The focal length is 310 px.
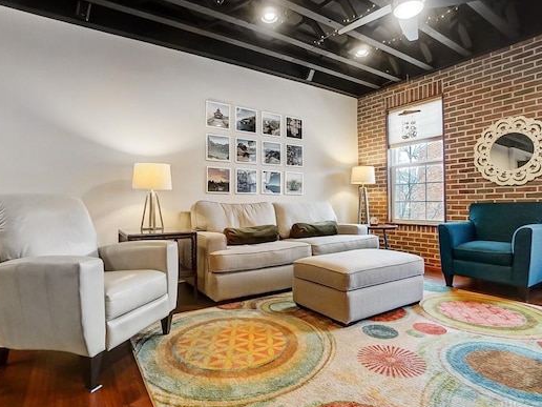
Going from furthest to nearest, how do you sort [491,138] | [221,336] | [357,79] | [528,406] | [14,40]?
[357,79] → [491,138] → [14,40] → [221,336] → [528,406]

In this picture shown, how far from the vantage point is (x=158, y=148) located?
336cm

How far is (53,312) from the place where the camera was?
4.85 feet

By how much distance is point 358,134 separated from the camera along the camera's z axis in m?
5.06

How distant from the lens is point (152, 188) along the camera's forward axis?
286 cm

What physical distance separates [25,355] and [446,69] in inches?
194

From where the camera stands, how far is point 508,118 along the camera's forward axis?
335cm

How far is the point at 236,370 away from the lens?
1.61m

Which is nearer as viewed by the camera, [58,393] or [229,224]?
[58,393]

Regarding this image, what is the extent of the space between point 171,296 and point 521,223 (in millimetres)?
3321

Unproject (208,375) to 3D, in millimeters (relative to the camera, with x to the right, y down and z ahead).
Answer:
(-314, 867, 1567)

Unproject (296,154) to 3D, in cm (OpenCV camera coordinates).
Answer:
(36, -69, 437)

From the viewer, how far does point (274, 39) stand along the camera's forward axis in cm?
360

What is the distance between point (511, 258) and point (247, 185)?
9.15 feet

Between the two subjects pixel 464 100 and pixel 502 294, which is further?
pixel 464 100

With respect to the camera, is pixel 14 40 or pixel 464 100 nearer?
pixel 14 40

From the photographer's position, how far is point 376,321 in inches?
89.1

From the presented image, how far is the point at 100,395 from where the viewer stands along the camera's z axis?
4.73 ft

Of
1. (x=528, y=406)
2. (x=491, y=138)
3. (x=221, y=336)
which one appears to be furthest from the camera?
(x=491, y=138)

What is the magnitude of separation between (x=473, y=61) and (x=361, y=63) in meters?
1.26

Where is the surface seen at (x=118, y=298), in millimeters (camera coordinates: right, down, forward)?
(-788, 488, 1613)

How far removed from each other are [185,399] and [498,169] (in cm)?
375

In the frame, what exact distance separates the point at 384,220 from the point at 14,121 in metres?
4.46
